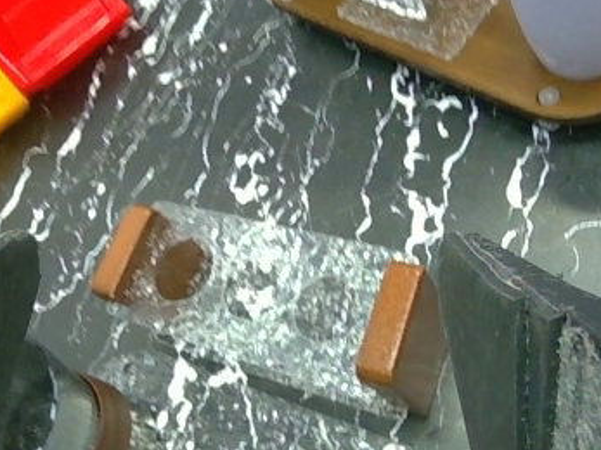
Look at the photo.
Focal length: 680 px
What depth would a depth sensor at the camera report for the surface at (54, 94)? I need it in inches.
Approximately 24 inches.
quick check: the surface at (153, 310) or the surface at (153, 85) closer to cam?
The surface at (153, 310).
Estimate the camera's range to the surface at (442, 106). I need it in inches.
Approximately 18 inches.
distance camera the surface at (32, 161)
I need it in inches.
Approximately 23 inches.
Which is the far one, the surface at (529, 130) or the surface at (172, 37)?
The surface at (172, 37).
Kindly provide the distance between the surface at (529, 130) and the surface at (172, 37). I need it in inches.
Approximately 13 inches.
